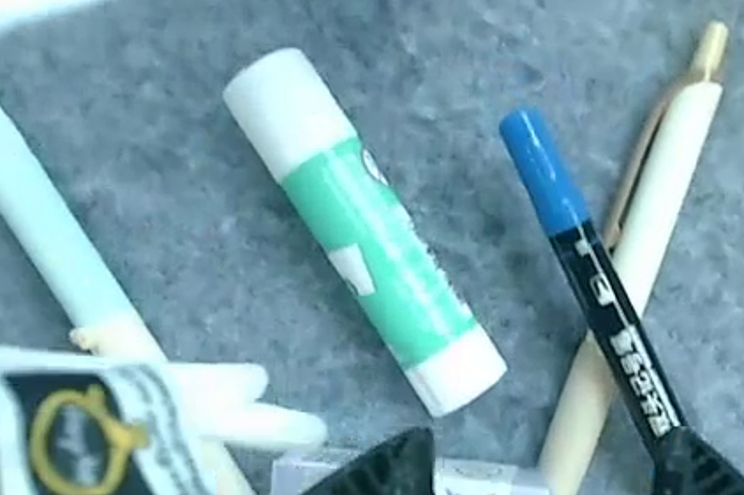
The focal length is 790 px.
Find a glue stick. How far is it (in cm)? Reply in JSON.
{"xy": [281, 101], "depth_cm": 16.4}
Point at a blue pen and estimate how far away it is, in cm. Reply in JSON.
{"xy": [559, 203], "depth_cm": 16.3}
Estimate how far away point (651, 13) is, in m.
0.184
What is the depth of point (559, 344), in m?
0.186
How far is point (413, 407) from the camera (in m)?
0.185
